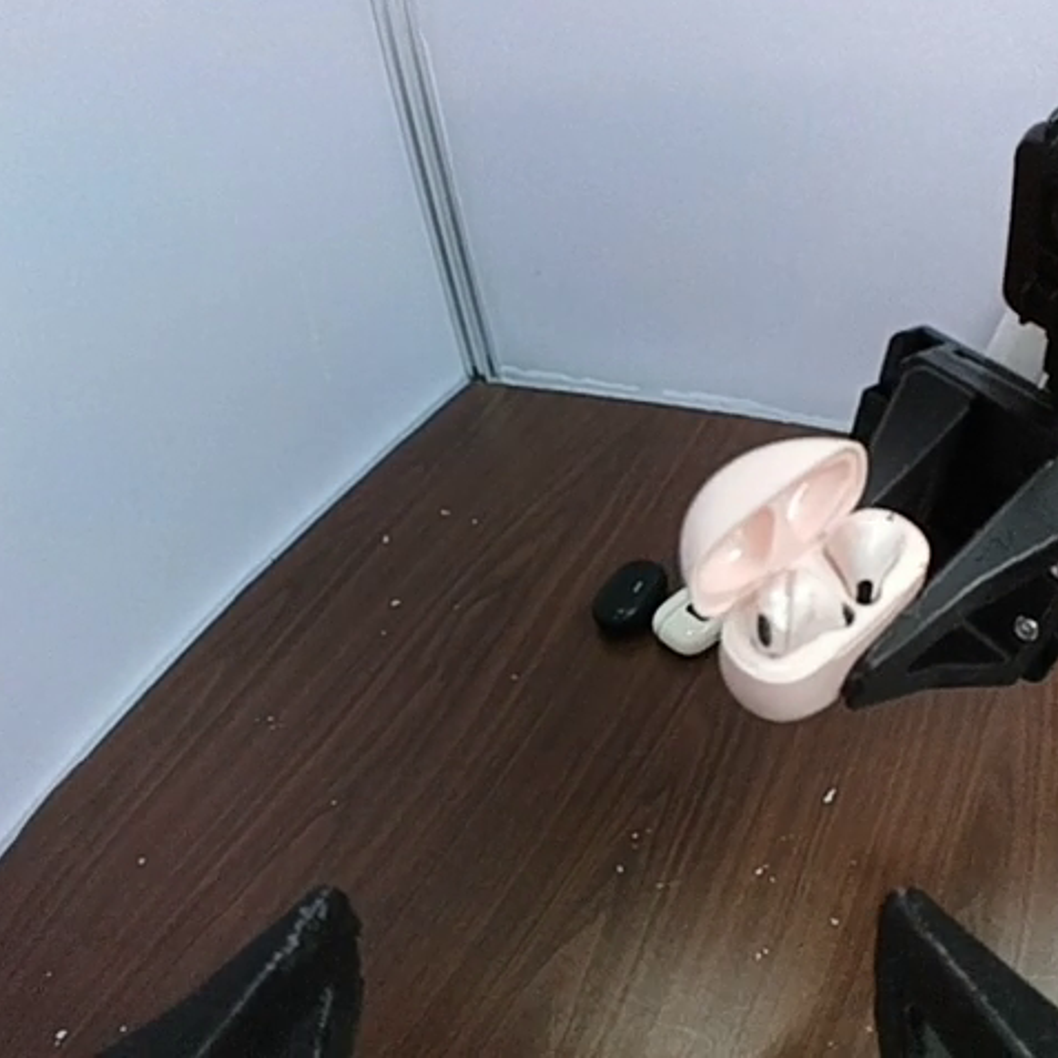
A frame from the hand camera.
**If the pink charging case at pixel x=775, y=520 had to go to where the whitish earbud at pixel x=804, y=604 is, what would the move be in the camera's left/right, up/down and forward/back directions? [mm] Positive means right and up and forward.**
2, -15, -13

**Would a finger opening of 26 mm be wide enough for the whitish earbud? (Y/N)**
Y

